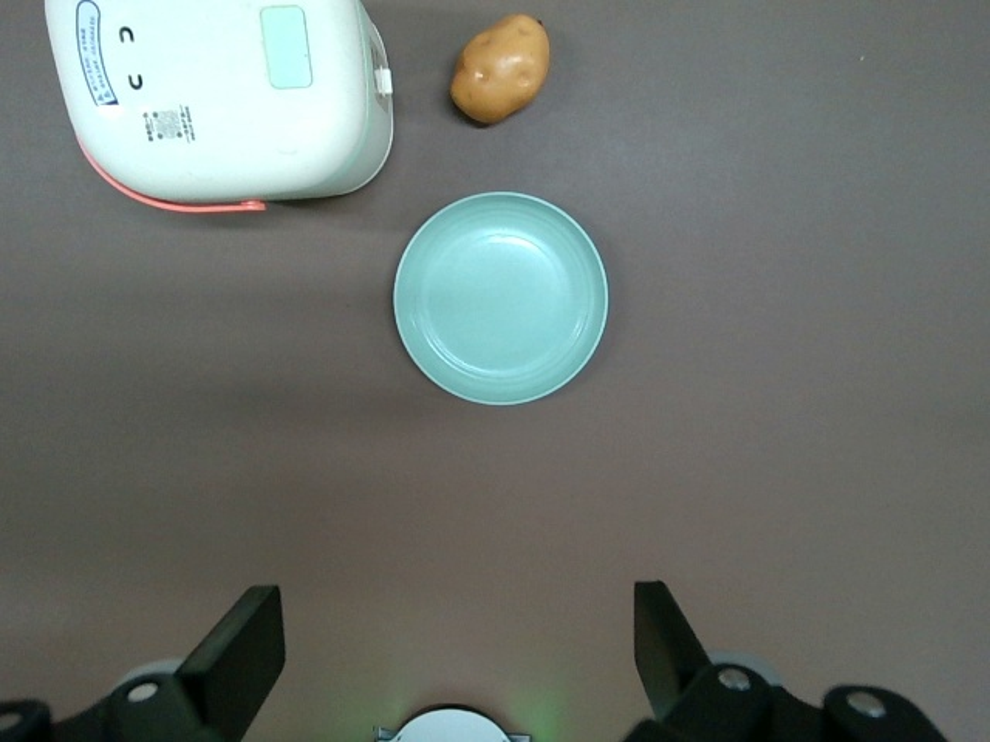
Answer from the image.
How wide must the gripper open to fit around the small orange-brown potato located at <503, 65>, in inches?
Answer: about 3.5 in
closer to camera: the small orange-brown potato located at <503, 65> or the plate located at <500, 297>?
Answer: the small orange-brown potato
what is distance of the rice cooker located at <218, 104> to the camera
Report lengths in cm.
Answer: about 35.9 cm
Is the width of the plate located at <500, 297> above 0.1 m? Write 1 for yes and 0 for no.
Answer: 1
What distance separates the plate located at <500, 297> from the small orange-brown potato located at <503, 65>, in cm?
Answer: about 19.8 cm
